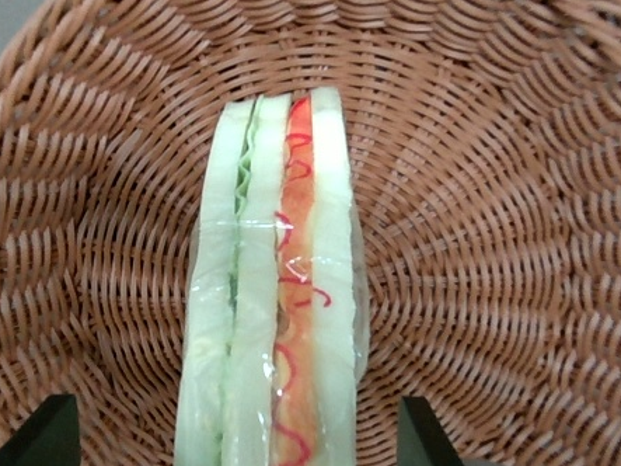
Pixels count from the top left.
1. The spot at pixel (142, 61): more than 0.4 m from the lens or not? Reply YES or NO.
NO
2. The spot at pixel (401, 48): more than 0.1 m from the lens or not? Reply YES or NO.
YES
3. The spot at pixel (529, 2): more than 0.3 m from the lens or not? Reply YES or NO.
NO
